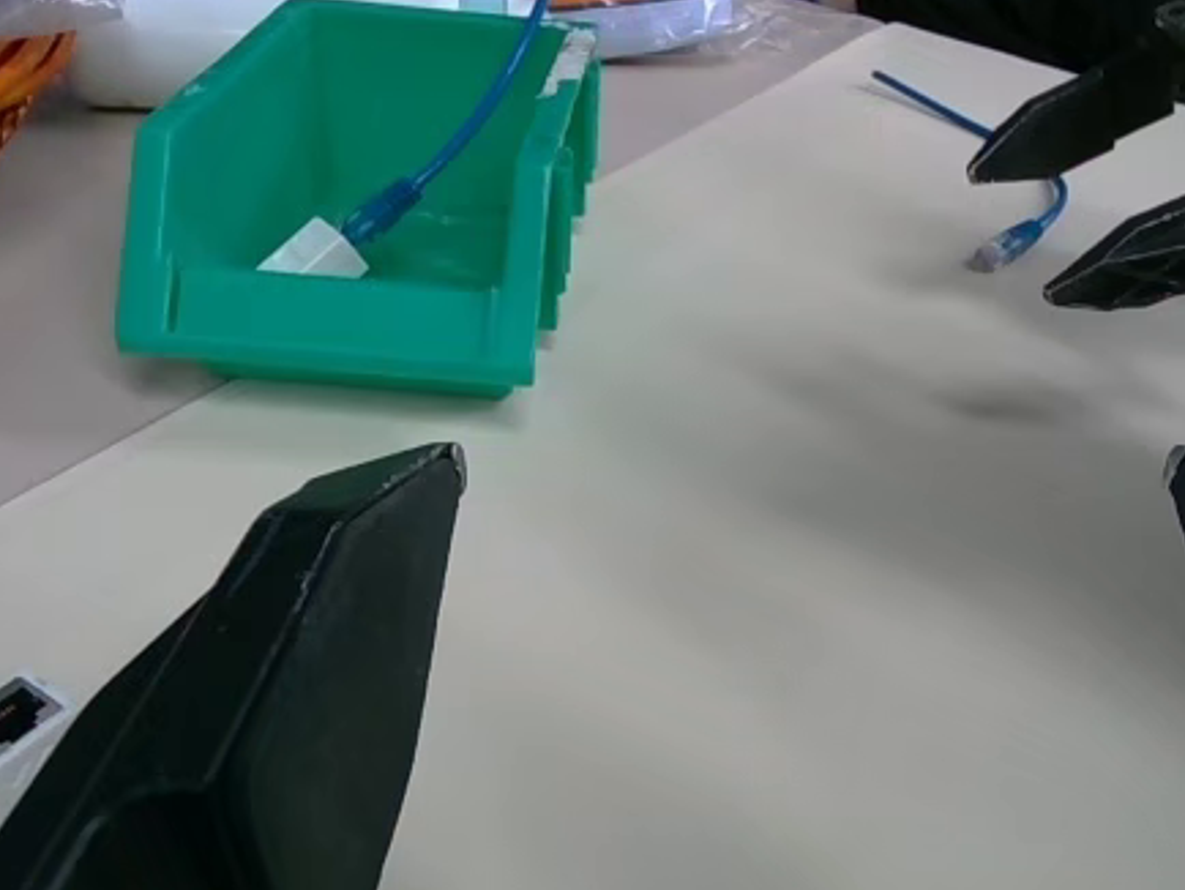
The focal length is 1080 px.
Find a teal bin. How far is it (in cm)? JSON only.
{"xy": [339, 96], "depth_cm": 39.9}
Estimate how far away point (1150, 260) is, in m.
0.304
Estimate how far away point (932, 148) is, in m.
0.556
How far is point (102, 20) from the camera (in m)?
0.355
